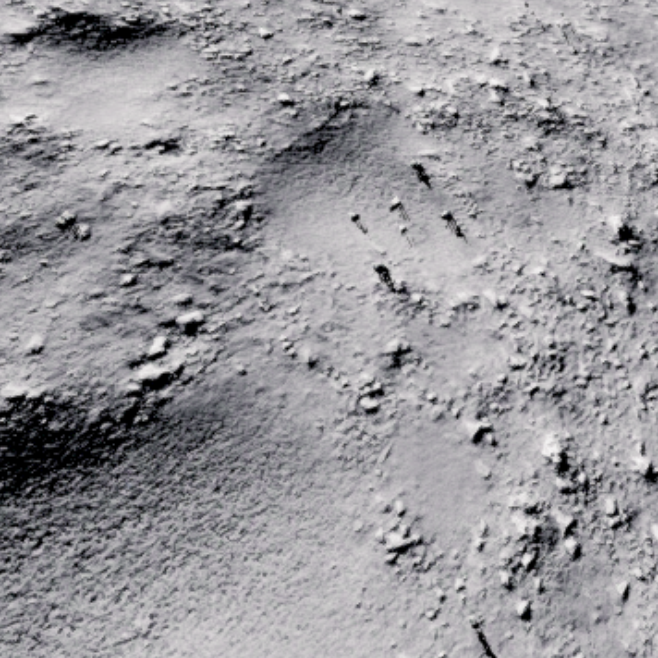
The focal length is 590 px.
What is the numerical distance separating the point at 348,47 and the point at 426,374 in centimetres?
190

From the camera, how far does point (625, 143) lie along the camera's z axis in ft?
10.3

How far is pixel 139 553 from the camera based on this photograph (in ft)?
5.21

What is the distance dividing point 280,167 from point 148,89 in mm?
676

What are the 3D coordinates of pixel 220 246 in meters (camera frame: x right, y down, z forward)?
(-0.38, -0.30, 2.11)

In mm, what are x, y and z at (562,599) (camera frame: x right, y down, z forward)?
(666, 744, 1767)

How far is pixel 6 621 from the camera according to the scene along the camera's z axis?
1474 millimetres

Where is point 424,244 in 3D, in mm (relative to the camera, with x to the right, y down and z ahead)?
(386, -344, 2319)

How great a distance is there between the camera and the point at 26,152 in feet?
7.04

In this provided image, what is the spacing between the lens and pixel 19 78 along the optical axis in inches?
91.5

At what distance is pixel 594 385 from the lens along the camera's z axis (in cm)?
218

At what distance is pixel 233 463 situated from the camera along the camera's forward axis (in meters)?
1.74

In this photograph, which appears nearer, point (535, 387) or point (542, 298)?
point (535, 387)

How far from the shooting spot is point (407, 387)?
77.9 inches

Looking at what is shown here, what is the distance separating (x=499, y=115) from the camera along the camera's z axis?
2.94m

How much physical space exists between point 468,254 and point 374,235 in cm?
40

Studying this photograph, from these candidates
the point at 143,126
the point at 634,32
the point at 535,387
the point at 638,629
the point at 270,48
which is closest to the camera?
the point at 638,629

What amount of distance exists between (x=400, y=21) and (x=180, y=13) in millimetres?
1254

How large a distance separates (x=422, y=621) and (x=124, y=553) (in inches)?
30.2

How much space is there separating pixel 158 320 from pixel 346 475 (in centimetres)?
75

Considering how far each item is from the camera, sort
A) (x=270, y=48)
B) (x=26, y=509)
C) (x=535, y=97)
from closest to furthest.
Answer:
(x=26, y=509)
(x=270, y=48)
(x=535, y=97)

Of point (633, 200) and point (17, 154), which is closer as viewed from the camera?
point (17, 154)

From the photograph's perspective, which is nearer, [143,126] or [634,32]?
[143,126]
